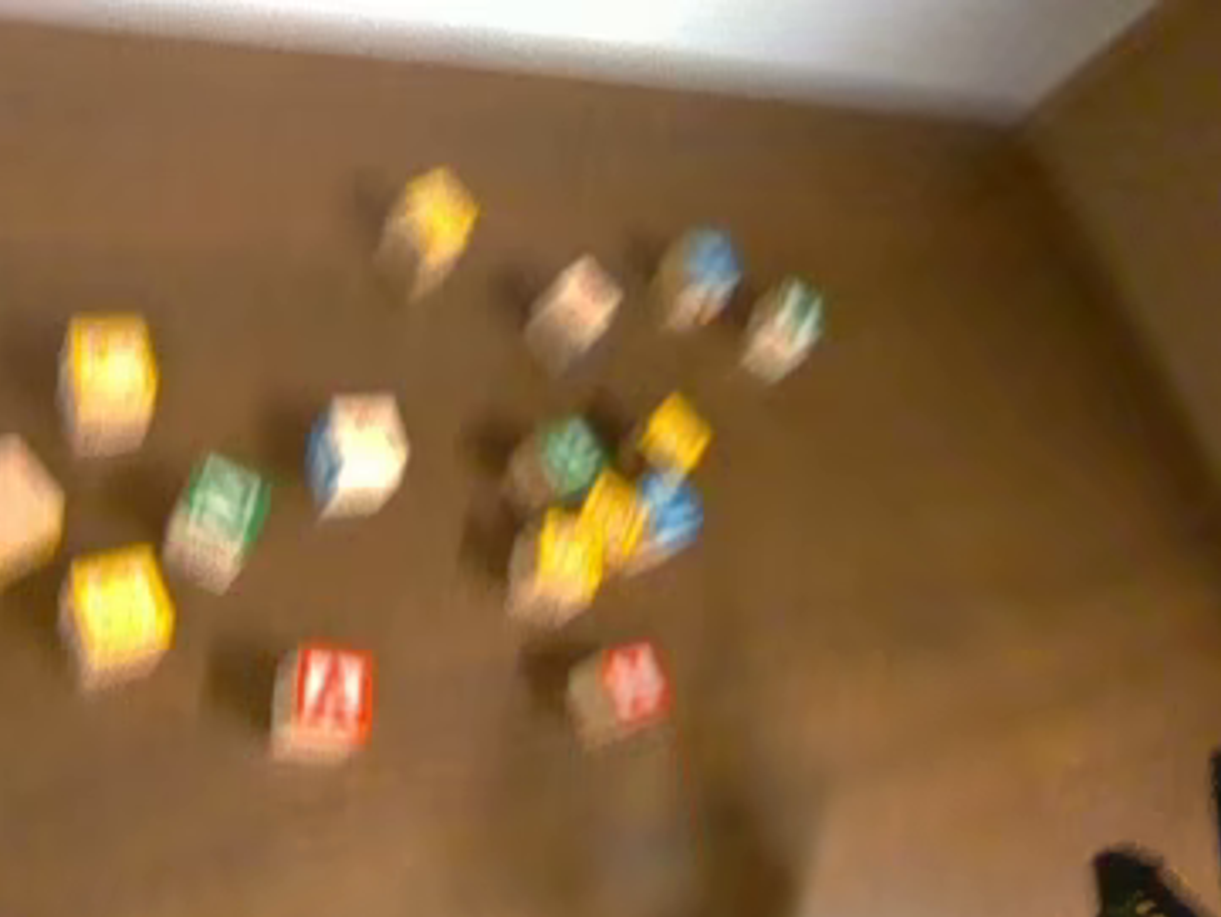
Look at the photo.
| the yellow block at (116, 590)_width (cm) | 3 |
